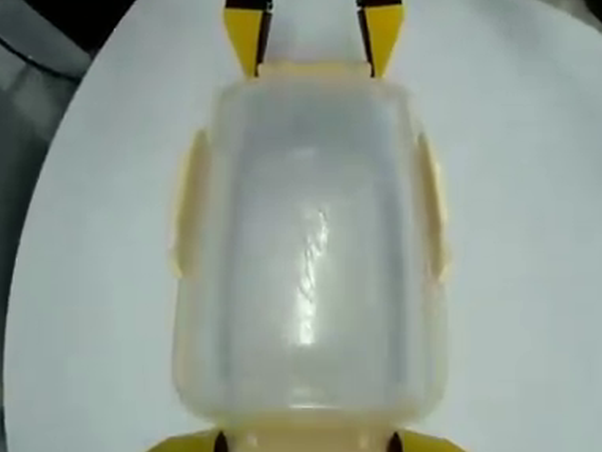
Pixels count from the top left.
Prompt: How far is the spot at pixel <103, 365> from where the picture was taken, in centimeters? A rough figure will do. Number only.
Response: 18

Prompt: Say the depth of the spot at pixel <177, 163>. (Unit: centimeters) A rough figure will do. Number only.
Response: 24

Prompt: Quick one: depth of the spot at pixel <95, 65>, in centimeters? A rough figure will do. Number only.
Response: 31

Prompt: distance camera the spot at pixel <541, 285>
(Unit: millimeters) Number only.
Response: 195

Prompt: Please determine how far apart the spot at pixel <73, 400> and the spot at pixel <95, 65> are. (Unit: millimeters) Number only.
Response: 355

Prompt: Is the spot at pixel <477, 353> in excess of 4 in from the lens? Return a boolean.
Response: true

